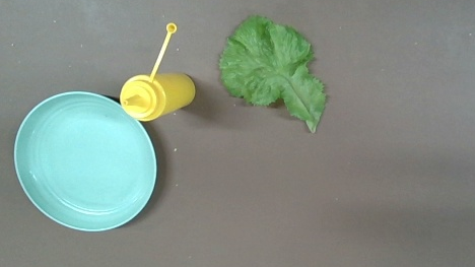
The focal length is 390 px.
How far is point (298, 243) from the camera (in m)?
0.583
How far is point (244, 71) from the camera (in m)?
0.527
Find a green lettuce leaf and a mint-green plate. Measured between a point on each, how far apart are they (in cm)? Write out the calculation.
Green lettuce leaf: pixel (274, 71), depth ≈ 52.6 cm
Mint-green plate: pixel (86, 160), depth ≈ 55.8 cm
Difference in the image plane ≈ 29.4 cm
Depth difference = 55.8 - 52.6 = 3.2 cm
Distance = √(difference in the image plane² + depth difference²) = √(29.4² + 3.2²) = 29.6 cm
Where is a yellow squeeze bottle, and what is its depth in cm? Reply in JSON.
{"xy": [159, 95], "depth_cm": 40.9}
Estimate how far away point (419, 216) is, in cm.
57.0
